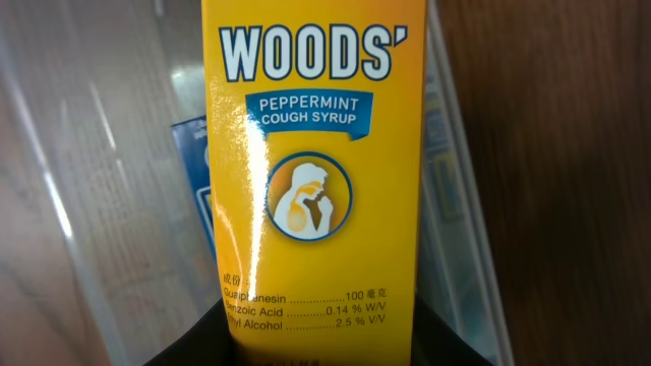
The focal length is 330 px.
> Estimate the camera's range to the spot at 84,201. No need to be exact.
208 millimetres
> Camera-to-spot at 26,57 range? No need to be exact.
197 millimetres
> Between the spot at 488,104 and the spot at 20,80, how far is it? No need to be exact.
283 millimetres
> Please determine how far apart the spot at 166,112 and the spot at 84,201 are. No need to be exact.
79 millimetres
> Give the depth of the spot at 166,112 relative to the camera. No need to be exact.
200 millimetres
